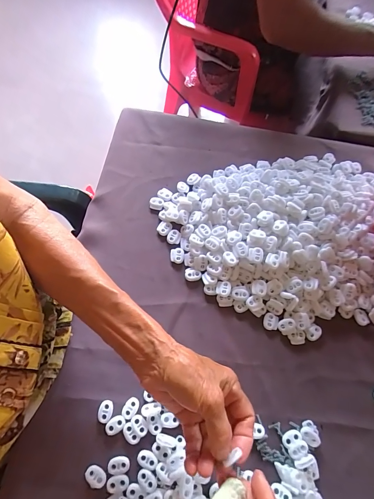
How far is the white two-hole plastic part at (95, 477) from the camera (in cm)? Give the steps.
Endpoints: (95, 464), (95, 489)
True size: about 2.5 cm
Apparent size = 489 - 464 = 25 px
Focal length: about 290 px
Distance from the camera = focal length * true size / apparent size = 290 * 2.5 / 25 = 29.0 cm
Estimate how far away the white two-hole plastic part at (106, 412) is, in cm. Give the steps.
Endpoints: (108, 400), (102, 423)
True size: about 2.8 cm
Apparent size = sqrt((108 - 102)^2 + (423 - 400)^2) = 24 px
Distance from the camera = focal length * true size / apparent size = 290 * 2.8 / 24 = 33.8 cm
